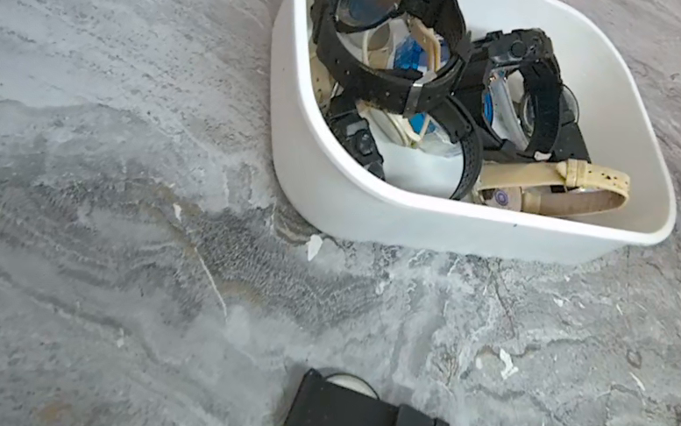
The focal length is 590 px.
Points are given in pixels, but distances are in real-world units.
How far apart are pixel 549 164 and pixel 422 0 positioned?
0.365 ft

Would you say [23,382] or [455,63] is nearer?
[23,382]

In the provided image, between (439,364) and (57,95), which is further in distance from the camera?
(439,364)

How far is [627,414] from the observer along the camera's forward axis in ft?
1.079

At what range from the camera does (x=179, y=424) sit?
23.6cm

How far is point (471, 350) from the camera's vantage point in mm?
301

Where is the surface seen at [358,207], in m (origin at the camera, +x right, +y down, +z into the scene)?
(0.009, -0.003, 0.249)

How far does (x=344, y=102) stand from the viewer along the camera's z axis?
10.34 inches

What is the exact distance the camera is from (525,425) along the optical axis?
29.7cm

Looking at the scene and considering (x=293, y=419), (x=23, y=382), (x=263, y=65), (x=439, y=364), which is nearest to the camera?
(x=23, y=382)

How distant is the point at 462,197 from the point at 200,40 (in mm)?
150

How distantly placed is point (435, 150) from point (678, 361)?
211 millimetres

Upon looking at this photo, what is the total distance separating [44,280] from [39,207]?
0.027 meters

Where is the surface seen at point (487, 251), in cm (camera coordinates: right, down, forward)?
(7.9, 1.8, 30.6)

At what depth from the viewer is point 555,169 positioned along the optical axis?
313mm

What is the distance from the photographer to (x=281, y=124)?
0.264 meters

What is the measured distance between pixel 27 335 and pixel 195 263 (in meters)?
0.059

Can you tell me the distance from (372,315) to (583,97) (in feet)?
0.700

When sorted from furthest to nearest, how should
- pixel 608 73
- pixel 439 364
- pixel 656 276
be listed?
pixel 656 276 > pixel 608 73 > pixel 439 364

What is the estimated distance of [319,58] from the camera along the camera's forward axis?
26.9 centimetres

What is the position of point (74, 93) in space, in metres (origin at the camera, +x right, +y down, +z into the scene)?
(-0.109, -0.049, 0.268)

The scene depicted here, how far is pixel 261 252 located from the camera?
0.901 ft

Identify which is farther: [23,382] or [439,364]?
[439,364]
